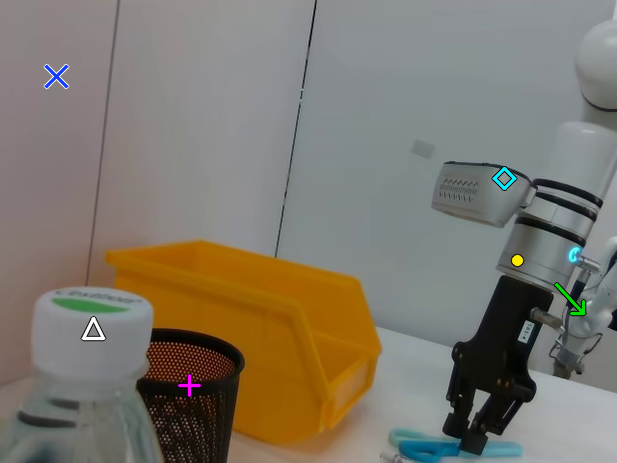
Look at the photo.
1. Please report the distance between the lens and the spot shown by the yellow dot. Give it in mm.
474 mm
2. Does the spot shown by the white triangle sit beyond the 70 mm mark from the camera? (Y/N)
Y
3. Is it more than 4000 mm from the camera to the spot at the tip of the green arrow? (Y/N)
N
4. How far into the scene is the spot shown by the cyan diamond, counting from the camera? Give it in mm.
450 mm
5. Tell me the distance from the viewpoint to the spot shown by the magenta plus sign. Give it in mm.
301 mm
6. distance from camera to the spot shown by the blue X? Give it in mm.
477 mm
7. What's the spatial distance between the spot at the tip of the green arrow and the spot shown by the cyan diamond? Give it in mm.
1584 mm
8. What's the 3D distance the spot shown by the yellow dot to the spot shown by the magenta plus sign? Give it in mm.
293 mm
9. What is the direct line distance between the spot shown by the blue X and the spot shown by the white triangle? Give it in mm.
384 mm
